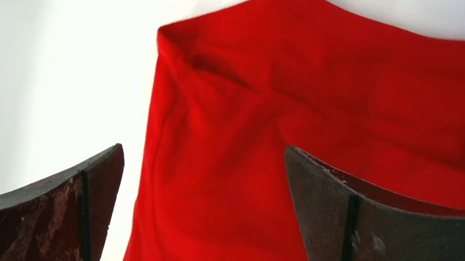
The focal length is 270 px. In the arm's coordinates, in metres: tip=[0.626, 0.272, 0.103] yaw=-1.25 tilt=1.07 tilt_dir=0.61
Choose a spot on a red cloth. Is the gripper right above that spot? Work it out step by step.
Red cloth: pixel (284, 72)
Going straight down, the gripper lands at: (245, 151)
Error right in the image: about 0.032 m
Error up in the image: about 0.059 m
Image right, in the arm's axes = (cos(yaw), sin(yaw)) = (cos(-1.25), sin(-1.25)) = (0.315, -0.949)
Image up, in the arm's axes = (-sin(yaw), cos(yaw)) = (0.949, 0.315)
Move = error right * image right + error up * image up = 0.032 * (0.315, -0.949) + 0.059 * (0.949, 0.315) = (0.066, -0.012) m
Goal = tip + move = (0.626, 0.272) + (0.066, -0.012) = (0.692, 0.260) m
Distance to move = sqrt(0.066^2 + (-0.012)^2) = 0.067 m
Lined up (within 0.02 m)? 0.067 >= 0.02, so no
